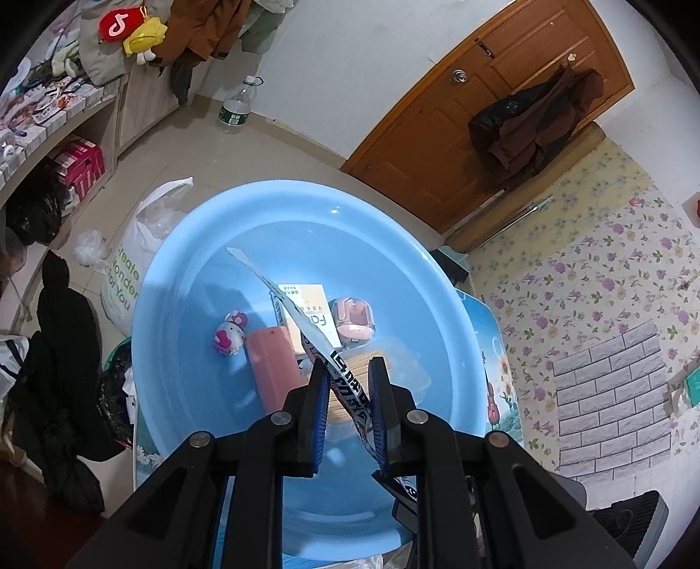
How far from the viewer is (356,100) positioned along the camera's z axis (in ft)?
3.826

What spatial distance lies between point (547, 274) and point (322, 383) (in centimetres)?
160.2

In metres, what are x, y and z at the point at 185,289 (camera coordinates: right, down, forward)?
(-0.092, -0.004, 0.132)

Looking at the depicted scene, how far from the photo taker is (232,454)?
6.1cm

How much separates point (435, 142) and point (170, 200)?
142.4 cm

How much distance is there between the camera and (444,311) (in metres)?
0.253

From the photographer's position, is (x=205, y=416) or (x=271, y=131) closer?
(x=205, y=416)

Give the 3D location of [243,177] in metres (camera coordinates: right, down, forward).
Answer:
(-0.484, -0.543, 1.073)

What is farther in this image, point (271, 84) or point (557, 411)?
point (271, 84)

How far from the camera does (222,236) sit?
15.8cm

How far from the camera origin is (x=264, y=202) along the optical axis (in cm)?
17.8

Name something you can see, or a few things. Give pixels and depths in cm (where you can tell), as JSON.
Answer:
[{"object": "pink rectangular block", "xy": [274, 368], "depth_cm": 15.7}, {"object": "pink rounded case", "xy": [352, 322], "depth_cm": 19.9}, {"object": "white-and-yellow carton", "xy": [313, 313]}, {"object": "blue basin", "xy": [184, 280], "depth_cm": 13.0}, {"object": "small pink-and-white cat figurine", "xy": [231, 335]}]

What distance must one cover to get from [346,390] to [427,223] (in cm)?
196.6

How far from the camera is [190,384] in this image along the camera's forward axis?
0.121m

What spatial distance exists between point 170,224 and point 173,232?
507 mm

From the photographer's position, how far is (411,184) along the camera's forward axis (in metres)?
1.611

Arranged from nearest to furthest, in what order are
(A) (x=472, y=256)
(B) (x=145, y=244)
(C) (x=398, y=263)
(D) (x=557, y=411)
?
(C) (x=398, y=263) < (B) (x=145, y=244) < (D) (x=557, y=411) < (A) (x=472, y=256)

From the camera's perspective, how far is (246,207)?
166mm
